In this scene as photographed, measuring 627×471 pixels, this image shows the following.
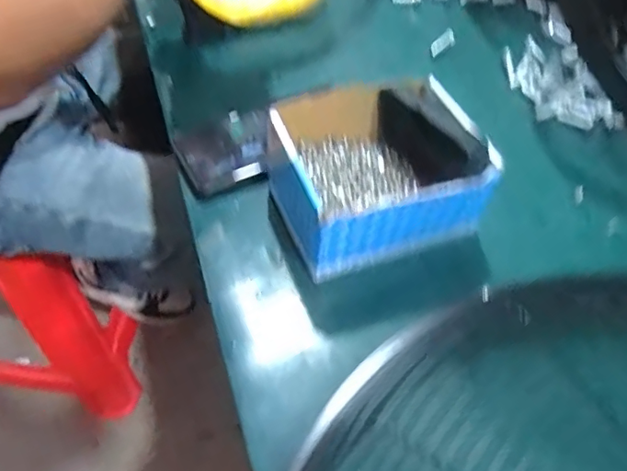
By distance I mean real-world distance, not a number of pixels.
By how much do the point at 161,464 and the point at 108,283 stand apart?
37.6 cm

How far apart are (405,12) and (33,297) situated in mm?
685

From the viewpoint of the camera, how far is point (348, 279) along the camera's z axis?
0.395 metres

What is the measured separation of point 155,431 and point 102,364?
0.637ft

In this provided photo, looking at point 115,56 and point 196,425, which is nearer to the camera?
point 115,56

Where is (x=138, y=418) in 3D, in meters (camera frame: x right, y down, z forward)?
(-0.356, 0.371, 1.102)

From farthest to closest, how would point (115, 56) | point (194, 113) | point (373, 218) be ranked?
point (115, 56) → point (194, 113) → point (373, 218)

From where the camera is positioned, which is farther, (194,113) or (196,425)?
(196,425)

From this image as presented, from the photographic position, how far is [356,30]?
604 mm

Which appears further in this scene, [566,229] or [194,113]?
[194,113]

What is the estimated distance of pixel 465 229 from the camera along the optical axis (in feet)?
1.321

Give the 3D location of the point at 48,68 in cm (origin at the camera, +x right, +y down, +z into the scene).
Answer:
(-23.2, -14.6, 47.6)

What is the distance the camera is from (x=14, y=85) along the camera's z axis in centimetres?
47.5

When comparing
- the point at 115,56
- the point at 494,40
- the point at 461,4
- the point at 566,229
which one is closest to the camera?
the point at 566,229

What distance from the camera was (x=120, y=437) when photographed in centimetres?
107.4

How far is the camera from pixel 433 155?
0.480m

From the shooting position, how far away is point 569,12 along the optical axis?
42.5 cm

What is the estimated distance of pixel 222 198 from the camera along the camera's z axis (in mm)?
424

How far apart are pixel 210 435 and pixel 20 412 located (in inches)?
14.85

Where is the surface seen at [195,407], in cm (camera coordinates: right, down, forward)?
(-24.4, 35.6, 112.1)

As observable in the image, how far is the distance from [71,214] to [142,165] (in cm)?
10.1

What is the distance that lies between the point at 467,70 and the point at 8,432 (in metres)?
1.066

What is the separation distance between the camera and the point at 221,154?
446mm
